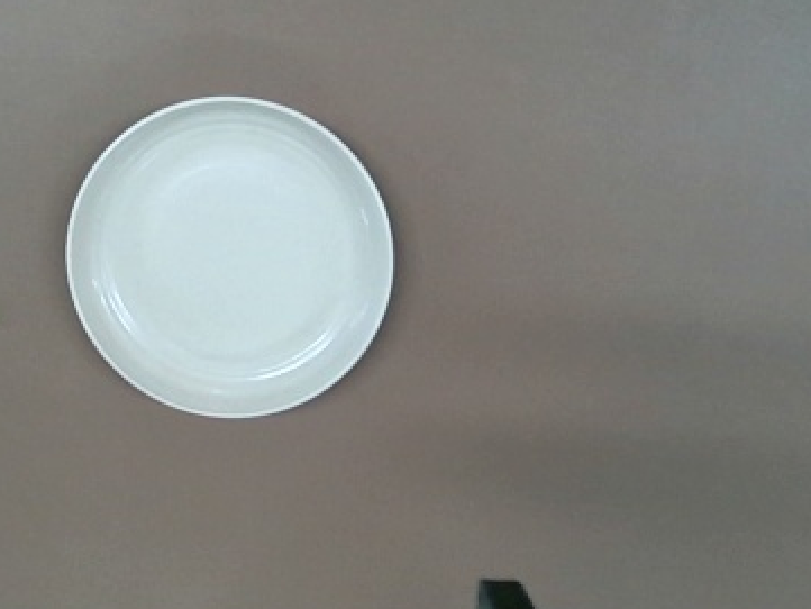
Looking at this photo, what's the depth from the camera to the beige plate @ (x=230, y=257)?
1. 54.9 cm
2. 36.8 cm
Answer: 1.
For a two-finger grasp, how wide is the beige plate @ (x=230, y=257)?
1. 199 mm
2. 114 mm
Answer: 1.
